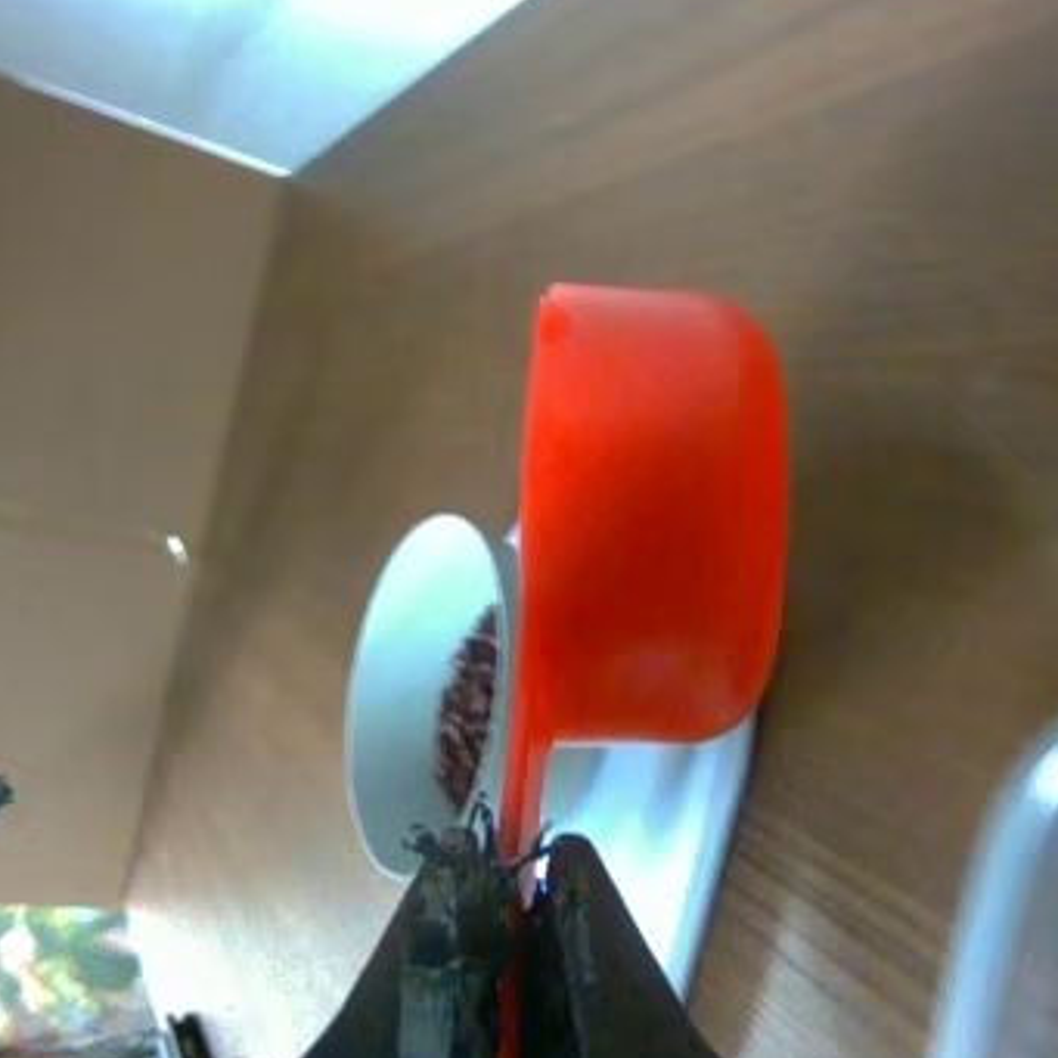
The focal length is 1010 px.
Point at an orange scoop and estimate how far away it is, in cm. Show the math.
Pixel: (653, 491)
Opposite edges: (523, 569), (783, 583)
Size in pixels = √((783 - 523)² + (583 - 569)²) = 260 px
Physical size ≈ 2.7 cm
Distance from the camera = focal length × physical size / size in pixels = 1010 × 2.7 / 260 = 10.5 cm
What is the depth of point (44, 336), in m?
1.01
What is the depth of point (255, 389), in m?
1.02
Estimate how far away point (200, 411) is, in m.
1.08
